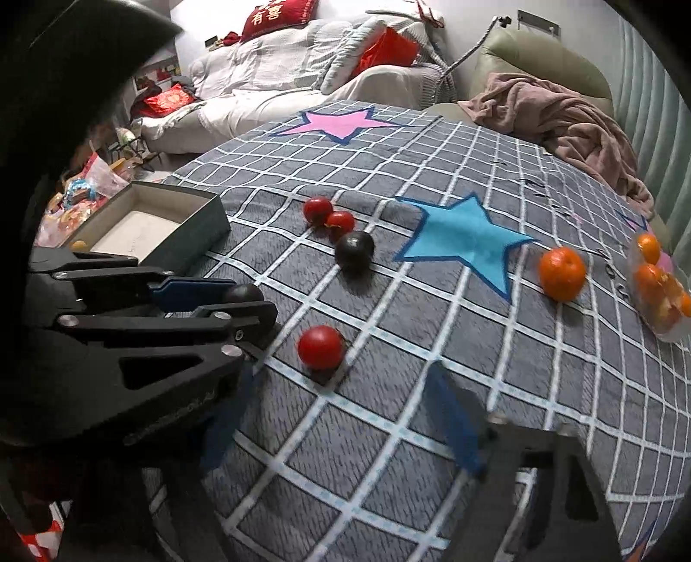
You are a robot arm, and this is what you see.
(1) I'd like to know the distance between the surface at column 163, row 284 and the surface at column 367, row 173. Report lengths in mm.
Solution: 221 millimetres
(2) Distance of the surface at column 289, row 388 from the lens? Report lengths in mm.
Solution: 125 millimetres
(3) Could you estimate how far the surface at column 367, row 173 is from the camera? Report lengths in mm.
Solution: 253 millimetres
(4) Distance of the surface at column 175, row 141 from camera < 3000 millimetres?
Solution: Yes
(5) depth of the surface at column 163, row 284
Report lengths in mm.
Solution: 109 millimetres
